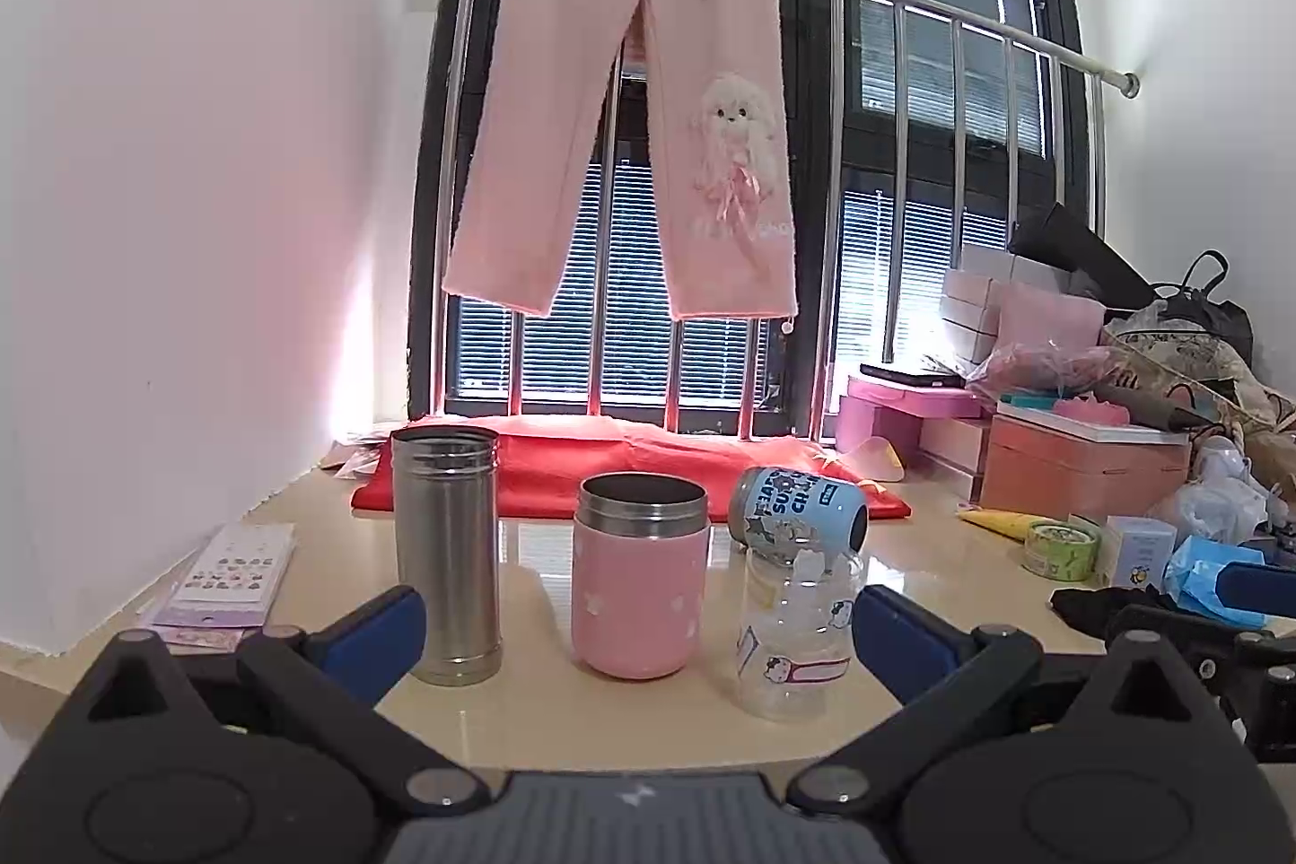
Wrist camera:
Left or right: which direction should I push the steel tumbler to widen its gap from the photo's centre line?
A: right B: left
B
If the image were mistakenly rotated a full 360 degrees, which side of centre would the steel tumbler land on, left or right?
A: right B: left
B
